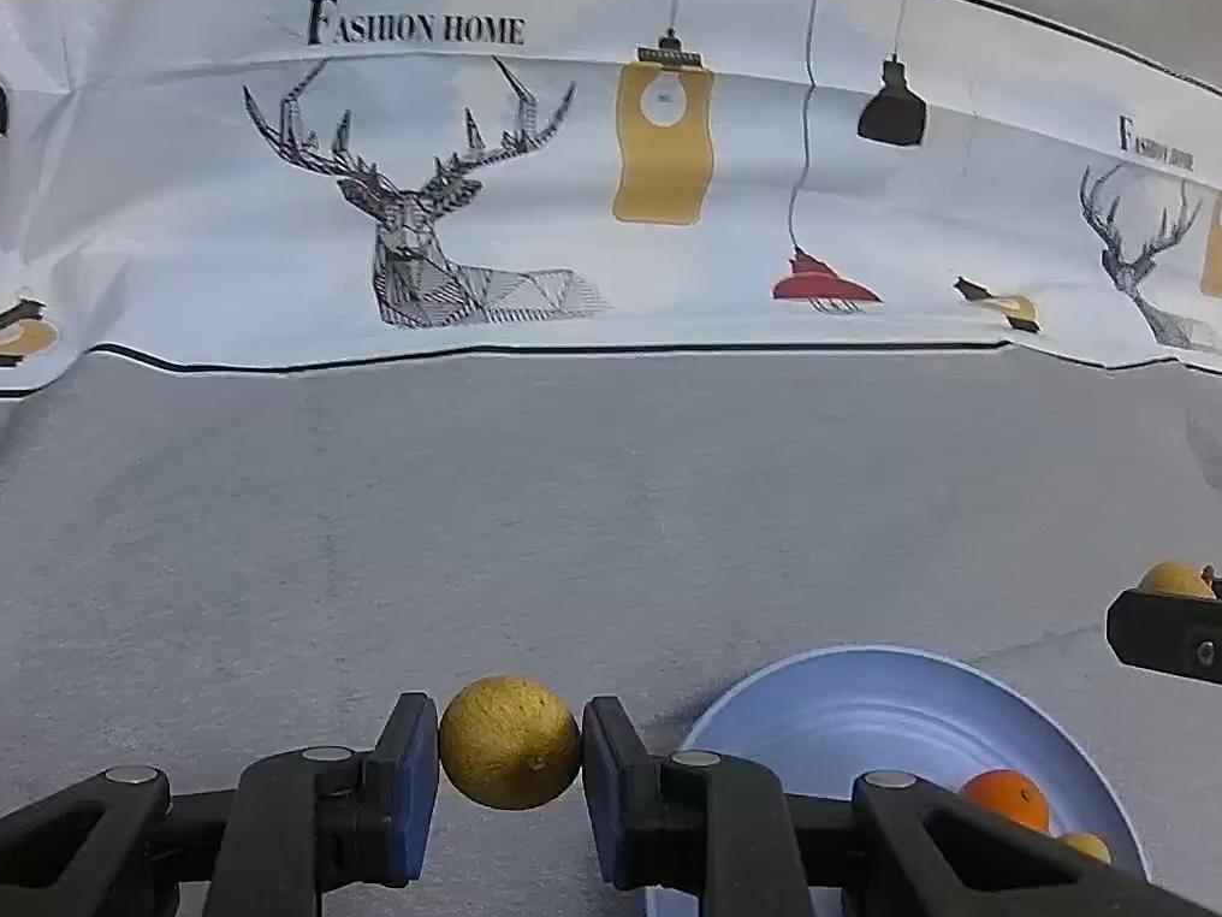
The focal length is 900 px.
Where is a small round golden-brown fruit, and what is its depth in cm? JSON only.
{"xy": [1170, 578], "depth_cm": 18.5}
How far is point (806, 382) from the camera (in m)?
0.463
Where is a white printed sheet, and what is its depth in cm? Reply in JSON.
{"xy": [201, 137], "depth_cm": 45.4}
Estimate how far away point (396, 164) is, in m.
0.489
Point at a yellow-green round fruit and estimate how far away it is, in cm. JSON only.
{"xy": [509, 735], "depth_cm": 14.2}
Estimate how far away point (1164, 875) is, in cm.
27.3
